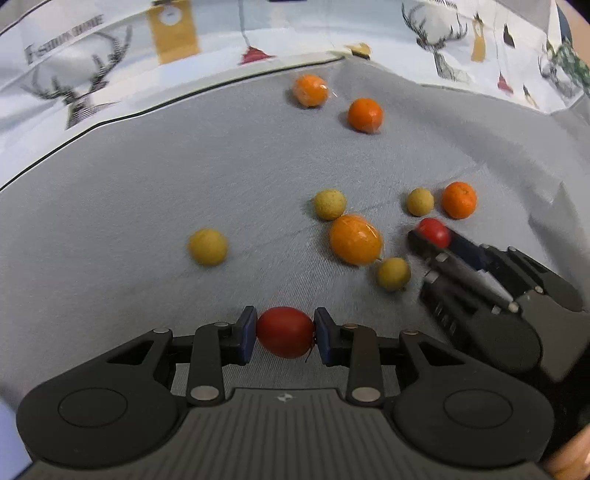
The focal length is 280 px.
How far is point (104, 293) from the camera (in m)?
0.177
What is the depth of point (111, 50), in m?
0.248
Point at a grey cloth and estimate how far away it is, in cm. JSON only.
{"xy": [147, 206], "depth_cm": 21.2}
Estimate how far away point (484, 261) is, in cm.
17.1
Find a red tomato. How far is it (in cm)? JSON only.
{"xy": [285, 332], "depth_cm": 12.8}
